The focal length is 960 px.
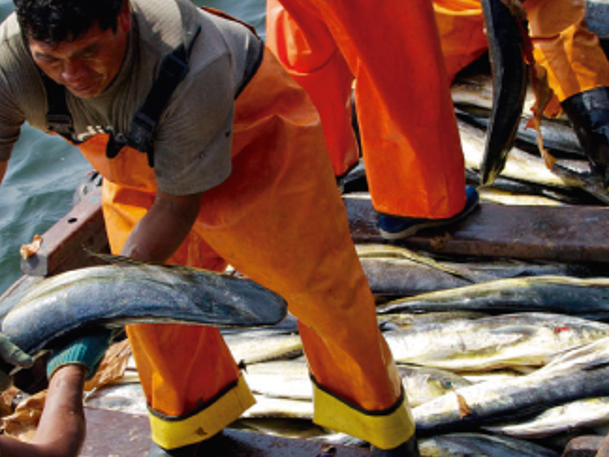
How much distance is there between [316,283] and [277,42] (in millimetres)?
1900

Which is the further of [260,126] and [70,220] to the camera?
[70,220]

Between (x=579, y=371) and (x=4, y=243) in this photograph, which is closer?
(x=579, y=371)

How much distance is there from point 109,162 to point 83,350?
0.74 meters

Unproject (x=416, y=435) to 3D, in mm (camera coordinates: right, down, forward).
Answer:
(431, 798, 3693)

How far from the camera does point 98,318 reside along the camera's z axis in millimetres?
2573

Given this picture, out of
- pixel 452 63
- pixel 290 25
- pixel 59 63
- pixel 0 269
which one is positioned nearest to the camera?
pixel 59 63

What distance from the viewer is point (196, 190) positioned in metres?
2.74

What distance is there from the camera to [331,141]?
16.2 feet

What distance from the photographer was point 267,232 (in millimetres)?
2972

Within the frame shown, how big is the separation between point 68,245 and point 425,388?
73.4 inches

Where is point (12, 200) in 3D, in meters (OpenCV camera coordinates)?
(-2.39, -0.23, 7.85)

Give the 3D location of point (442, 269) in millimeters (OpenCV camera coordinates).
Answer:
(658, 199, 4614)

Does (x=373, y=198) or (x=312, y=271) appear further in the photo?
(x=373, y=198)

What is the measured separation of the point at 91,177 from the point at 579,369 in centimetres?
290

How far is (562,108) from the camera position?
5.29 meters

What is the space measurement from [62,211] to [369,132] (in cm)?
399

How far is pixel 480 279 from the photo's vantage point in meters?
4.60

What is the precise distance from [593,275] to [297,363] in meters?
1.47

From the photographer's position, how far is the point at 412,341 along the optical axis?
167 inches

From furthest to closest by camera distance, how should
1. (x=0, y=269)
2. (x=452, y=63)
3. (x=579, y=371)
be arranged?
(x=0, y=269) → (x=452, y=63) → (x=579, y=371)

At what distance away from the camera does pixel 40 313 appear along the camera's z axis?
2.61 m

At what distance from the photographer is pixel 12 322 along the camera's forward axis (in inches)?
104
